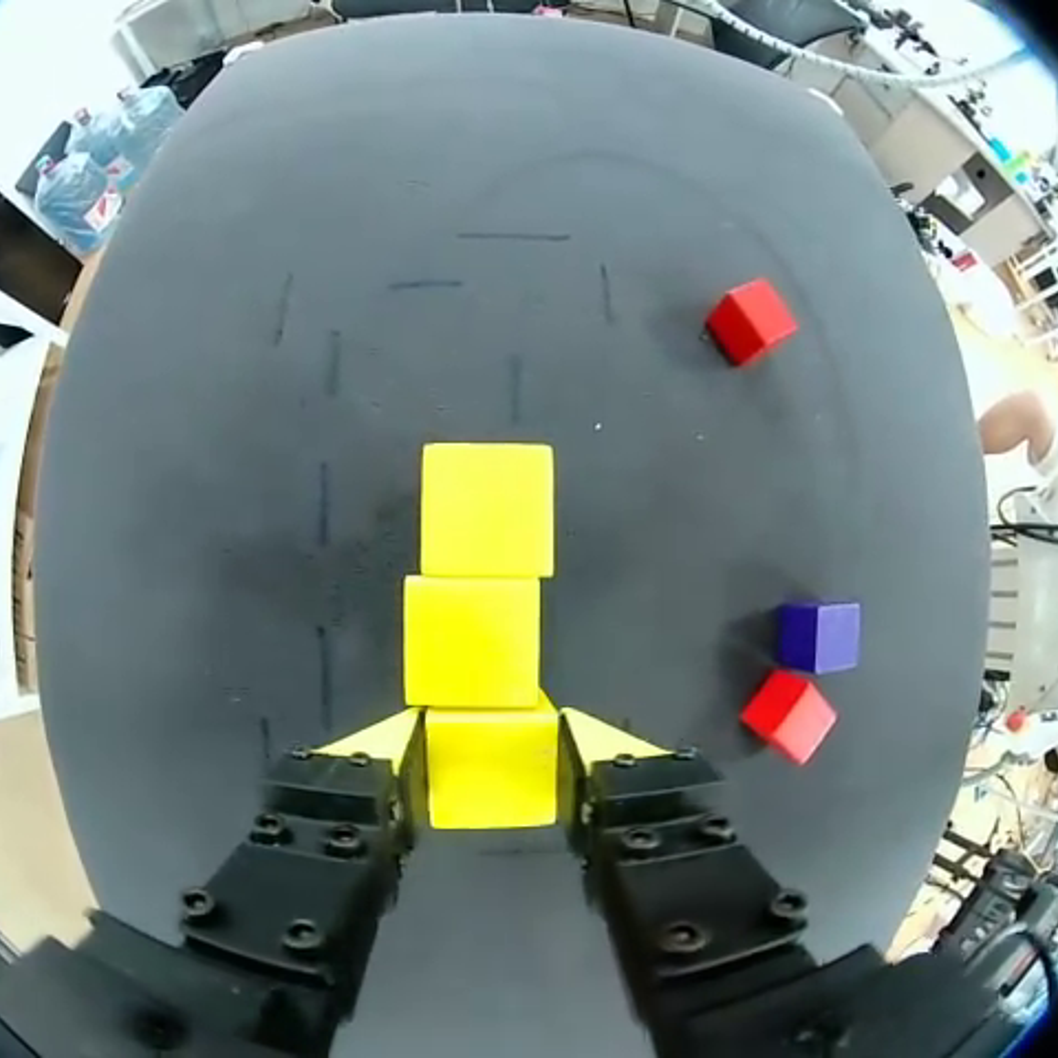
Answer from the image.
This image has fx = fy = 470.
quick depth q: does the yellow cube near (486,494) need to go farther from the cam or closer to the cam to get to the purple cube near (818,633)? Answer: farther
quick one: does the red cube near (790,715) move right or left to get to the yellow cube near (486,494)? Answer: left
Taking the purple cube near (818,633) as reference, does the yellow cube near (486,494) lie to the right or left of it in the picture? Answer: left
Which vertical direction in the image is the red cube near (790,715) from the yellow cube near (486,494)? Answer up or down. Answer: down
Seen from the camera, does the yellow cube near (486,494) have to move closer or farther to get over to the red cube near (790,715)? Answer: farther
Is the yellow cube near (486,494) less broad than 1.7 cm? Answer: No
